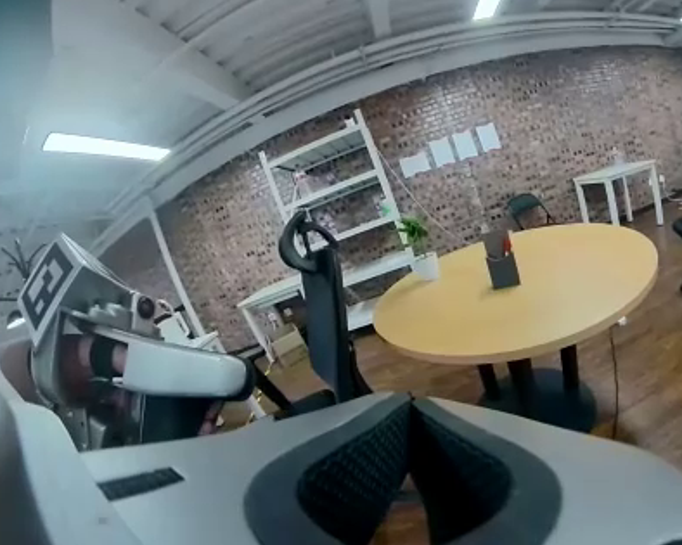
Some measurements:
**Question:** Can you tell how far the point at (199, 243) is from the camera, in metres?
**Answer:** 3.457

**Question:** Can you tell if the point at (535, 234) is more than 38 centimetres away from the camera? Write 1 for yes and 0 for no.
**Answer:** 1

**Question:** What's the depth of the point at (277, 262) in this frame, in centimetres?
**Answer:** 323.2

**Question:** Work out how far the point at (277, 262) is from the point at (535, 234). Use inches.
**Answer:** 110.4

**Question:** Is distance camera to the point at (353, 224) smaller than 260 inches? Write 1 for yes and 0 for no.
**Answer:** 1

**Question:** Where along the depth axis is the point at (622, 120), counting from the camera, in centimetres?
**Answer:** 171.0

